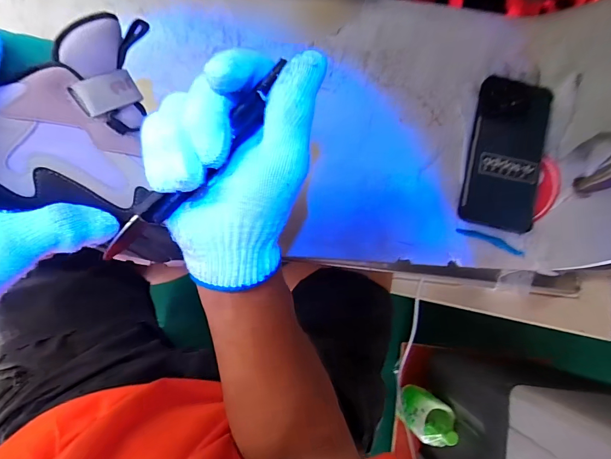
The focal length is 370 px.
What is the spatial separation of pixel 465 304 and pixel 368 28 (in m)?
0.503

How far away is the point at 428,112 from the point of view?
1.360 feet

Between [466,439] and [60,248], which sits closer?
[60,248]

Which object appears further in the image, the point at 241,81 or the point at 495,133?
the point at 495,133

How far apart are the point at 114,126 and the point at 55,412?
1.169 feet

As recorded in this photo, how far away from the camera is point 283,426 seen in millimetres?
301

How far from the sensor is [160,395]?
0.384 meters

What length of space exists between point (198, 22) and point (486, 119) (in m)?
0.322

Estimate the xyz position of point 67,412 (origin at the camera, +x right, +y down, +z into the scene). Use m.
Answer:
(-0.270, 0.207, 0.421)

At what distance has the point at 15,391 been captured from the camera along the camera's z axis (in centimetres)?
44.7

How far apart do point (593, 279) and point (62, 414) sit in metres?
0.596

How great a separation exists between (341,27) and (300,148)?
0.252 m

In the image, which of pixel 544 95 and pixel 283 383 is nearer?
pixel 283 383

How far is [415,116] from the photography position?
41.2 centimetres

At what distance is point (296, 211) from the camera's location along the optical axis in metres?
0.378

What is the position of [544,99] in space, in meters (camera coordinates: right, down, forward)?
(0.261, -0.142, 0.406)

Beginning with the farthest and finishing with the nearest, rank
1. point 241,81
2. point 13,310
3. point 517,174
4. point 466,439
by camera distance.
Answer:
point 466,439 > point 13,310 > point 517,174 > point 241,81

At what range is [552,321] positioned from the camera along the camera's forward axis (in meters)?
0.490

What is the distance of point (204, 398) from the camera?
39.1 cm

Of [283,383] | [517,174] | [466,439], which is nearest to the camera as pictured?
[283,383]

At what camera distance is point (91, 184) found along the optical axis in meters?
0.246

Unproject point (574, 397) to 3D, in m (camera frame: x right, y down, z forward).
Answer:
(0.452, 0.281, 0.624)

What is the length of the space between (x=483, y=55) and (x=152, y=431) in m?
0.502
